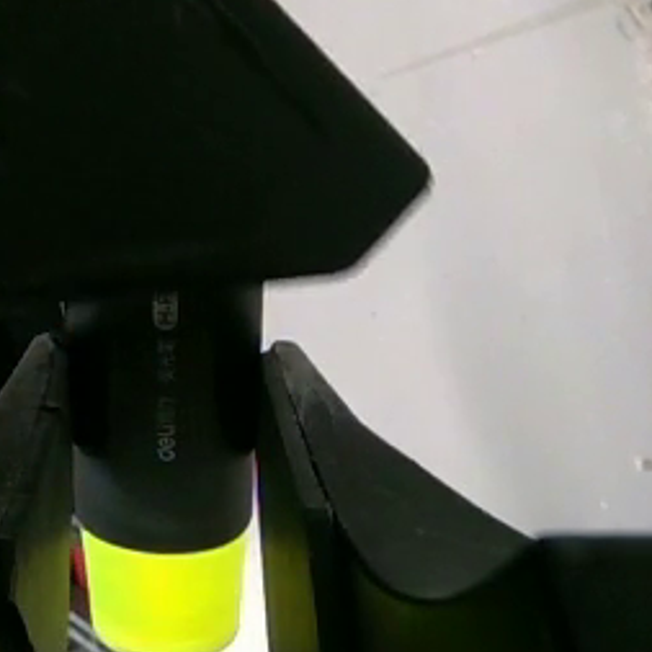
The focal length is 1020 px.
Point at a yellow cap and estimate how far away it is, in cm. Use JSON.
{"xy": [163, 609], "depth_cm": 16.4}
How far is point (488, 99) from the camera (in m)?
0.386
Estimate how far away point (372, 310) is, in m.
0.478
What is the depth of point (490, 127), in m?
0.388
